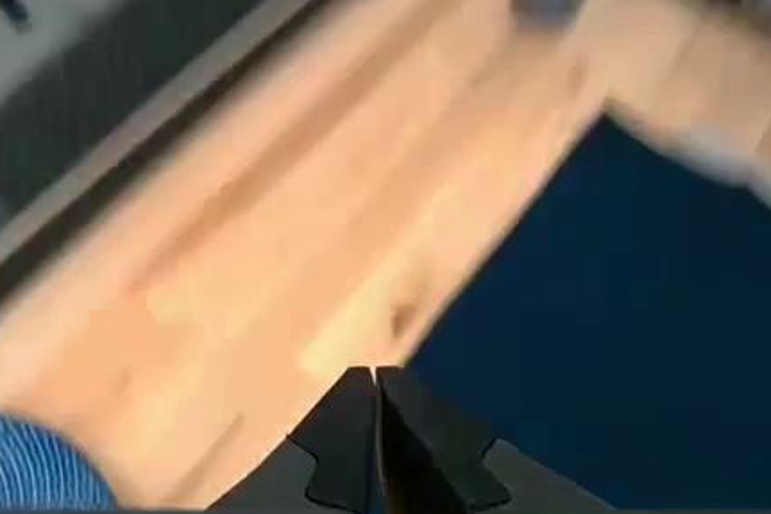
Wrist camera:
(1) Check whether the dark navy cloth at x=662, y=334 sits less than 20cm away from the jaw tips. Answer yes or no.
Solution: no
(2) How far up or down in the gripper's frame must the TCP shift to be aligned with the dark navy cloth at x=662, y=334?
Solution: down: 9.4cm
